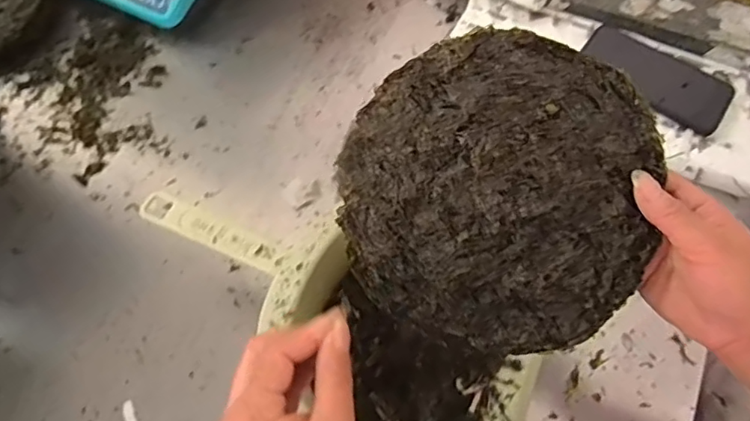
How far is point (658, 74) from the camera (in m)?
0.613
